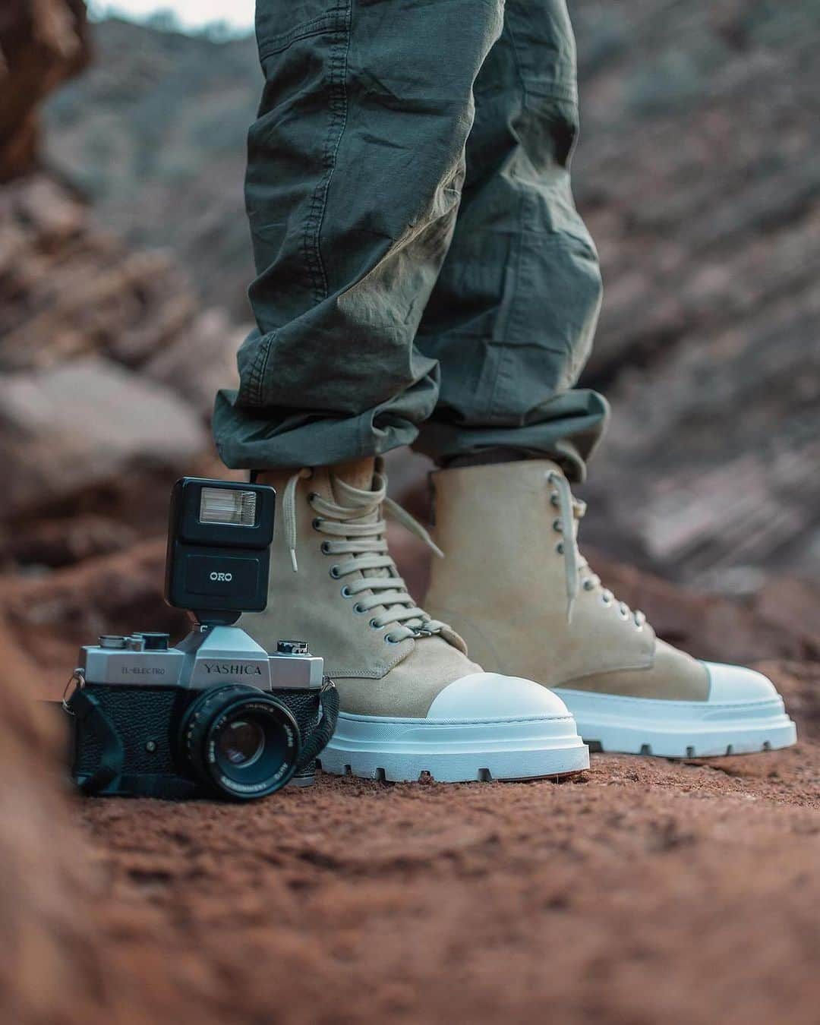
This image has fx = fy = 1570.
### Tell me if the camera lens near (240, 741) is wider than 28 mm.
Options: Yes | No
Yes

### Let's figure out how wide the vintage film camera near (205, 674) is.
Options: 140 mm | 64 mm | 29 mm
140 mm

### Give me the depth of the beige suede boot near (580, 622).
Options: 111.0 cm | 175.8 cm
111.0 cm

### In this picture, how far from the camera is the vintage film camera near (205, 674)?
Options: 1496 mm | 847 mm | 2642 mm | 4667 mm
847 mm

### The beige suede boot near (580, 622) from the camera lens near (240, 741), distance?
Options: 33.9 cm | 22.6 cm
33.9 cm

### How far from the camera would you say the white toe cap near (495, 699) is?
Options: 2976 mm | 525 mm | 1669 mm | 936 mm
936 mm

